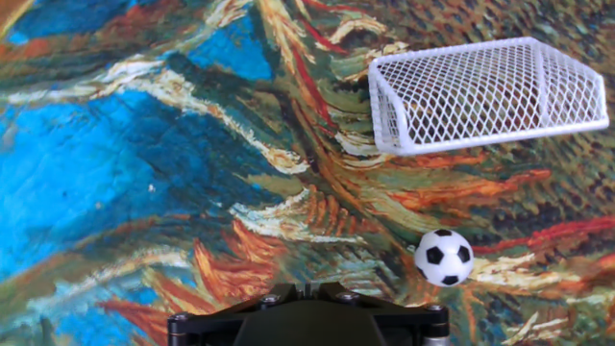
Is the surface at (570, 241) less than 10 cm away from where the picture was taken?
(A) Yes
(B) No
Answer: (B) No
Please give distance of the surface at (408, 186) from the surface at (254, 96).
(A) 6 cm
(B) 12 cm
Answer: (B) 12 cm
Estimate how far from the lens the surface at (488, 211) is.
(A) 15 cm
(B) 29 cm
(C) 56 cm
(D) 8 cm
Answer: (B) 29 cm
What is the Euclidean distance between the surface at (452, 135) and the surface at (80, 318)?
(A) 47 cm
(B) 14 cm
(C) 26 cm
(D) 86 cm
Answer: (C) 26 cm
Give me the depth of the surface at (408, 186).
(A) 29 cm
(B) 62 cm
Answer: (A) 29 cm
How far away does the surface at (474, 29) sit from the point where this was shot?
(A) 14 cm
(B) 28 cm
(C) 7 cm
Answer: (B) 28 cm
